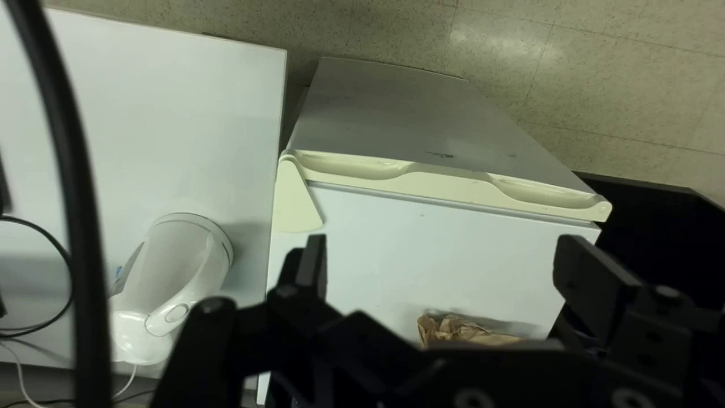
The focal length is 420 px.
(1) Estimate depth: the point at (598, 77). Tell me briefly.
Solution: Relative to the camera, the point at (598, 77) sits at a depth of 1.36 m.
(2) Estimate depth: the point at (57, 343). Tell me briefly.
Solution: Relative to the camera, the point at (57, 343) sits at a depth of 0.98 m.
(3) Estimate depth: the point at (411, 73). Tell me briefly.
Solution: Relative to the camera, the point at (411, 73) sits at a depth of 1.27 m.
